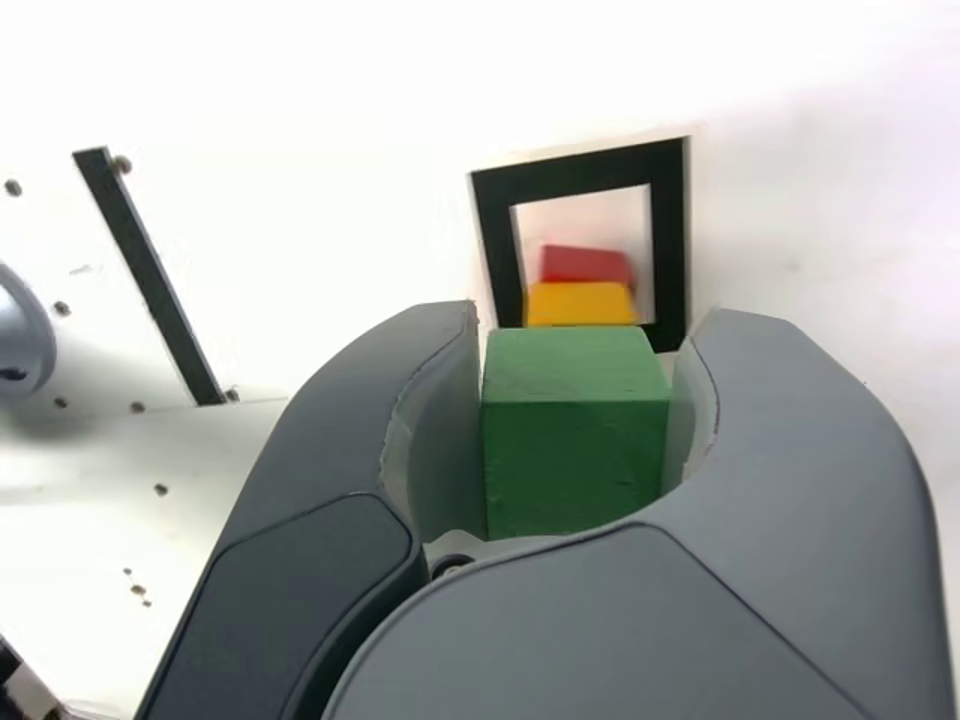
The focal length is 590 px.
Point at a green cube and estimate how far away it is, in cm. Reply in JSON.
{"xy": [555, 413], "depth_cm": 11.8}
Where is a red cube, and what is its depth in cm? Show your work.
Pixel: (564, 263)
Edges: (542, 261), (633, 272)
Apparent span = √((633 - 542)² + (272 - 261)²) = 92 px
True span ≈ 4.3 cm
Depth = focal length · true span / apparent span = 590 · 4.3 / 92 = 27.6 cm
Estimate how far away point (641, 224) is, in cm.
27.3
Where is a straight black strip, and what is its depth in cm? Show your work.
Pixel: (95, 164)
Edges: (88, 150), (214, 403)
Apparent span = √((214 - 88)² + (403 - 150)²) = 283 px
True span ≈ 14.8 cm
Depth = focal length · true span / apparent span = 590 · 14.8 / 283 = 30.9 cm
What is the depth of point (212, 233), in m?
0.30
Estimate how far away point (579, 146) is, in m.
0.26
